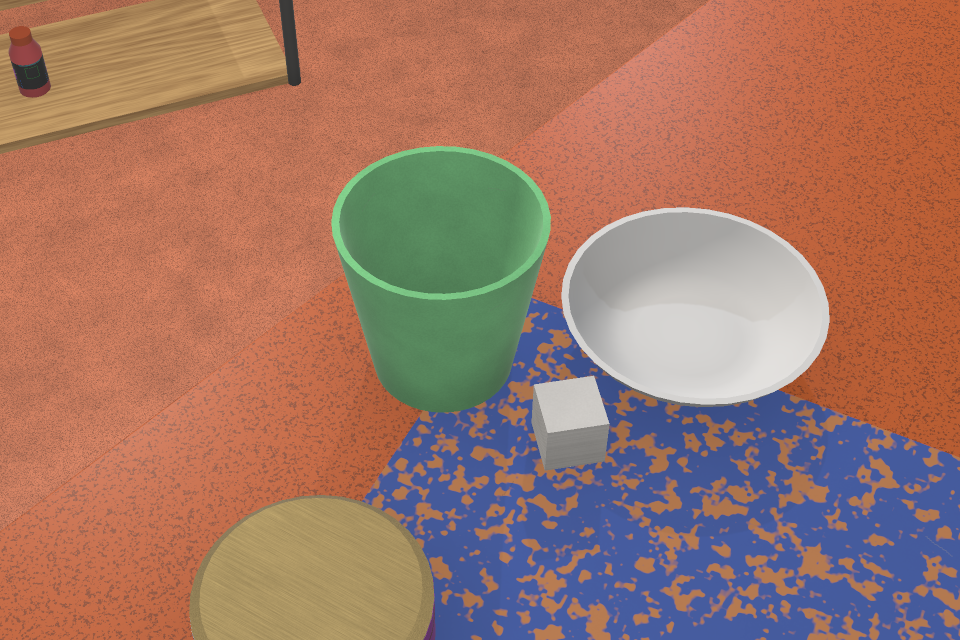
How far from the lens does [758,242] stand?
63.2cm

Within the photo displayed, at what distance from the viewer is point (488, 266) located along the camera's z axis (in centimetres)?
60.7

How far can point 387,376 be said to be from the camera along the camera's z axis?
0.588m

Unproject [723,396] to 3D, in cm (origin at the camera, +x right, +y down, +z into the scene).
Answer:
(10.0, 3.1, 58.9)

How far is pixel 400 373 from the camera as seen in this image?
1.892 ft

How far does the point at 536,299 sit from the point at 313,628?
0.678 feet

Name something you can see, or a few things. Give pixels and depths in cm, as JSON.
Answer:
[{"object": "cube", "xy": [569, 423], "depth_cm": 56.0}]

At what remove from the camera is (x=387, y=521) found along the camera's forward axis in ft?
1.696

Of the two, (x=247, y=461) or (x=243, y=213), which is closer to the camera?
(x=247, y=461)

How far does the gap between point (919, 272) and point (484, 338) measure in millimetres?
223

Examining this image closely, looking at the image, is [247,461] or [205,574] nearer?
[205,574]

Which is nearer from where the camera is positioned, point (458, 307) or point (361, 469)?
point (458, 307)

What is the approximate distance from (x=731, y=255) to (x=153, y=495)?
0.269m

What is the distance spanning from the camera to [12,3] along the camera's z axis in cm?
188.1

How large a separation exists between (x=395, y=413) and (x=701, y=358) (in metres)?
0.132

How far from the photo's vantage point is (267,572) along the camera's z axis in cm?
50.2

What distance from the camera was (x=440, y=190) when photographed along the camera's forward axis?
1.937ft

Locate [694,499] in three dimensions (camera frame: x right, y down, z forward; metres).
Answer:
(0.085, 0.071, 0.567)
